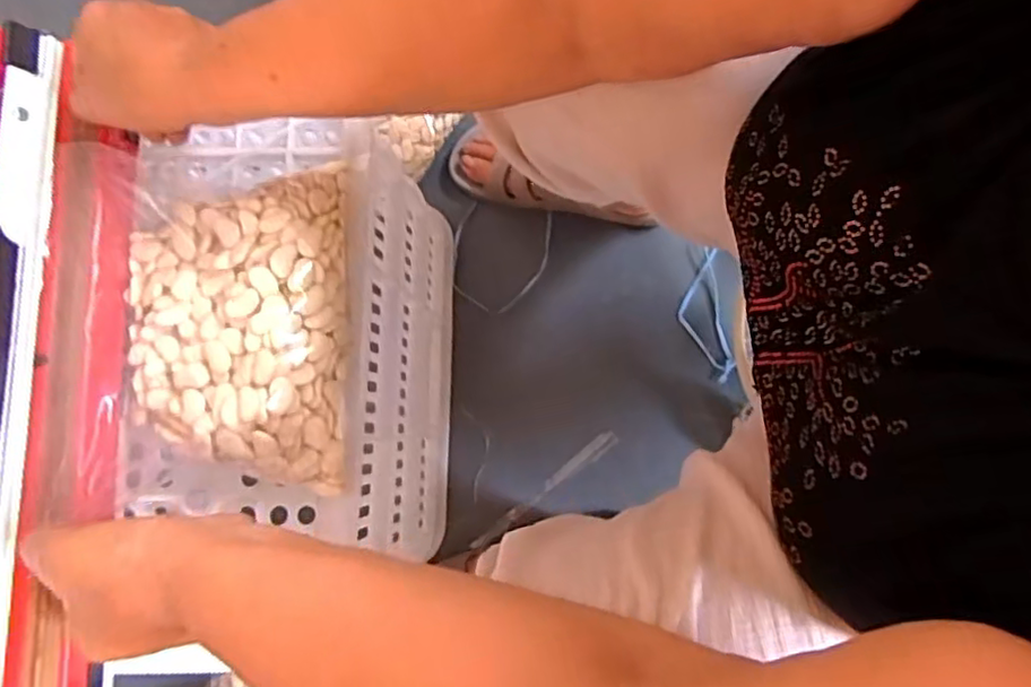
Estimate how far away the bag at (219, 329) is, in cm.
43.8
